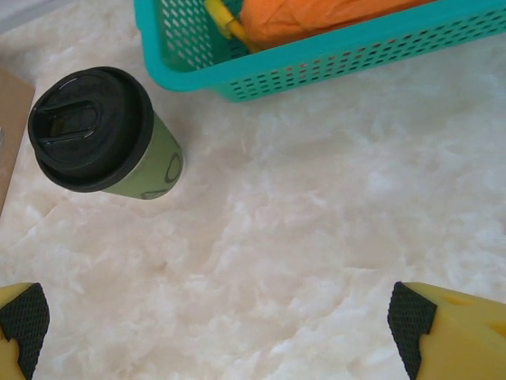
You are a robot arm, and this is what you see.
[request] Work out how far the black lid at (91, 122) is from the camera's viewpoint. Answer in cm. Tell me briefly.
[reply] Approximately 22.8 centimeters.
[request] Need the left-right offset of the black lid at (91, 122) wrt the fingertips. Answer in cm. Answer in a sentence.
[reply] It's 8.1 centimeters to the left.
